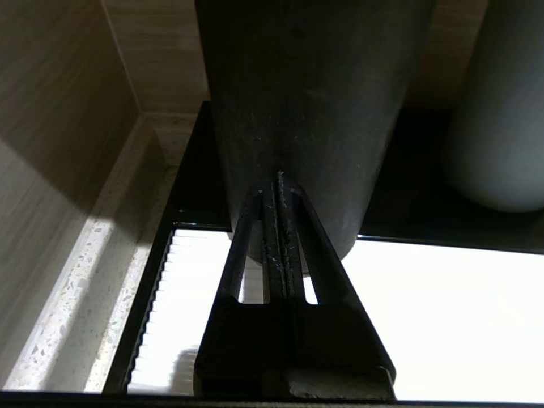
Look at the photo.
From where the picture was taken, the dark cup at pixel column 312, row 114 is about 0.11m away.
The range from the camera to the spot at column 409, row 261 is 0.17m.
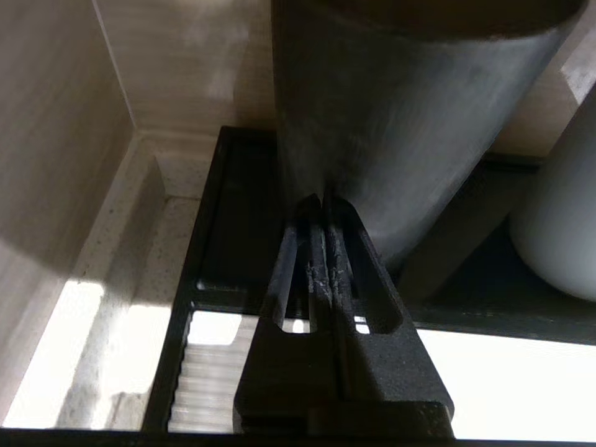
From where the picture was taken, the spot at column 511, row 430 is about 0.14m away.
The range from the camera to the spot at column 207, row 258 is 0.17m.
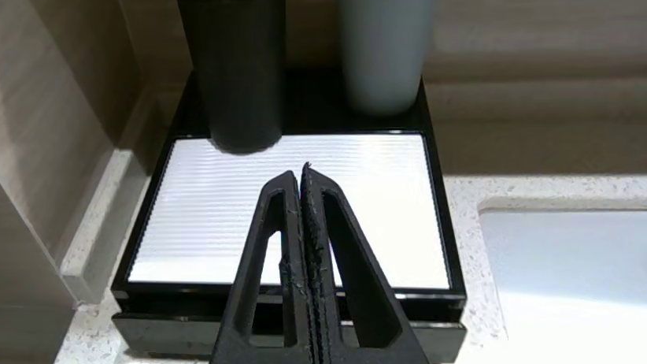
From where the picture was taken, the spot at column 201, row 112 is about 0.43m away.
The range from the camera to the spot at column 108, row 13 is 0.43m.
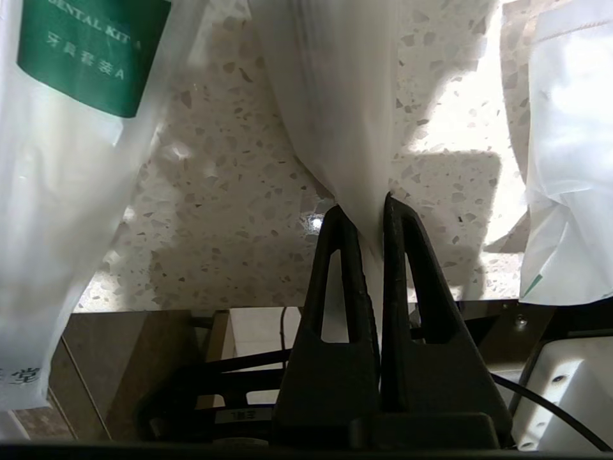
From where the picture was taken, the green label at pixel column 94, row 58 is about 0.09m away.
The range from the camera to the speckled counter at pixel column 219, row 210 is 0.13m.
